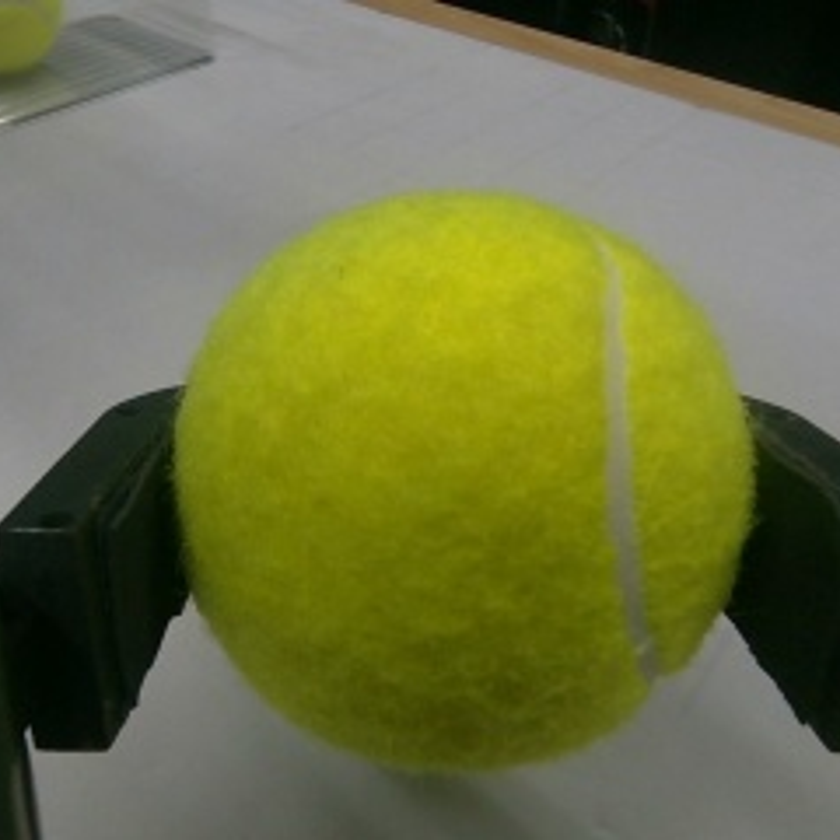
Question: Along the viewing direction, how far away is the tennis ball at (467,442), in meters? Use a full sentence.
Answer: The tennis ball at (467,442) has a depth from the camera of 0.051 meters.

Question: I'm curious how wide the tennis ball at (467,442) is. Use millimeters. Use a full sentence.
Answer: Measured across, the tennis ball at (467,442) comes to 46 millimeters.

